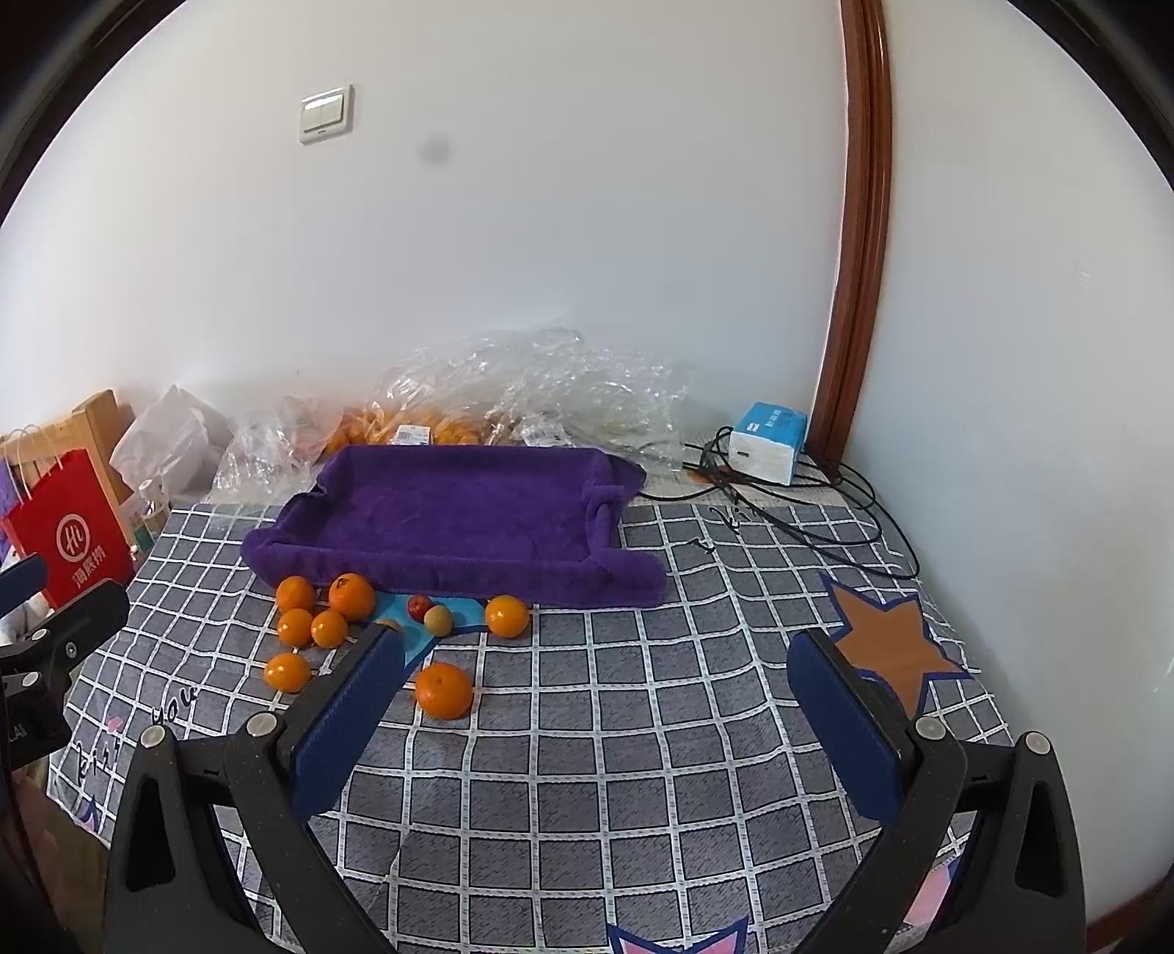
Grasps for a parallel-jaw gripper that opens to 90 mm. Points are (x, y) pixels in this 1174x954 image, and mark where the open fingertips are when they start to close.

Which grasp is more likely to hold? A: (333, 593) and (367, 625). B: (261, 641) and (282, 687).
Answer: A

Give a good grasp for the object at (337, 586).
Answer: [[321, 607], [346, 649]]

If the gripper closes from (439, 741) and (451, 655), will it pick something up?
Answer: Yes

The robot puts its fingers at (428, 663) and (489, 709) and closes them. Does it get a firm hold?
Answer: Yes

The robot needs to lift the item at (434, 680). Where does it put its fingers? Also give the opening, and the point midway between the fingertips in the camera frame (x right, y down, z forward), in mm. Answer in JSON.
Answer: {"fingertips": [[405, 710], [485, 681]], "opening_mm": 63, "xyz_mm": [-106, 138, 286]}

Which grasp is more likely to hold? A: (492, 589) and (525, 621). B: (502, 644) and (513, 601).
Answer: B

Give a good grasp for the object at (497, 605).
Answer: [[460, 630], [553, 608]]

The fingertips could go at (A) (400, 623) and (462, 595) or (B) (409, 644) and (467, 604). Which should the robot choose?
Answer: B

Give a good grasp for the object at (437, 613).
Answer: [[415, 631], [465, 617]]

